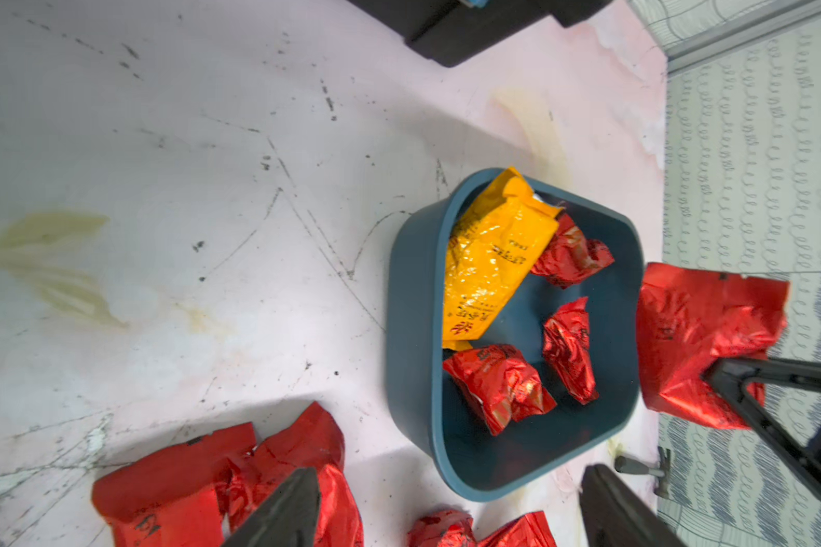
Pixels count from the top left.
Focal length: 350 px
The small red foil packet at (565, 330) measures 1.5 in across.
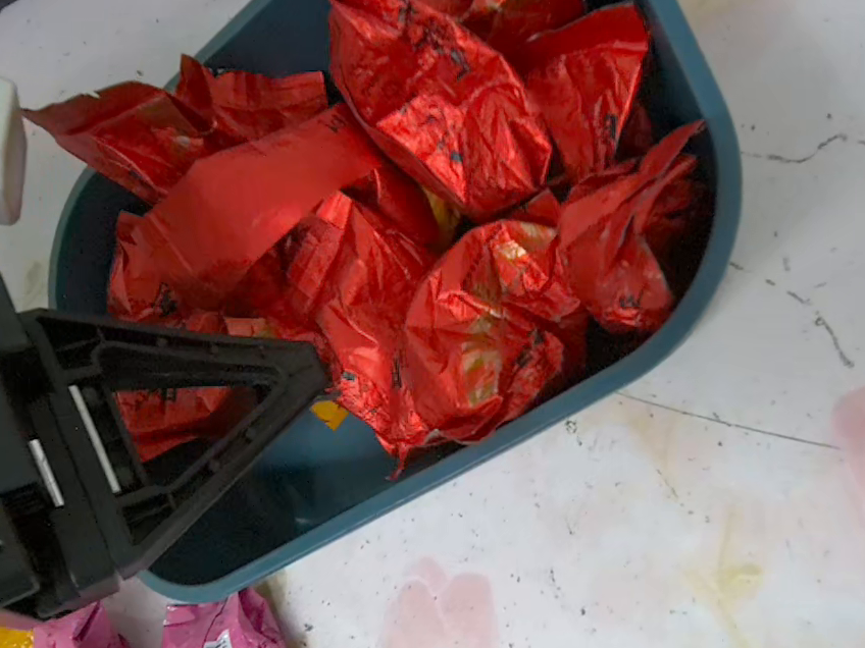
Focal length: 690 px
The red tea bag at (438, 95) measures 1.6 in across.
